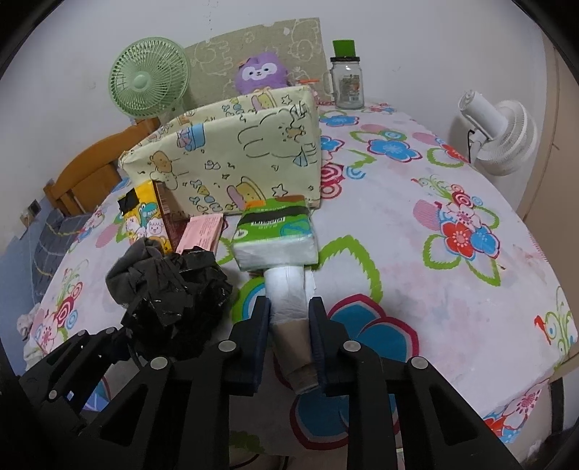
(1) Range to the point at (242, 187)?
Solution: 19 cm
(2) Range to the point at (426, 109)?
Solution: 52 cm
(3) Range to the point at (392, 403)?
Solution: 8 cm
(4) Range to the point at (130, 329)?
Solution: 10 cm
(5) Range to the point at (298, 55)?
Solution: 45 cm
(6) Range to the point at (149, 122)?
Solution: 53 cm
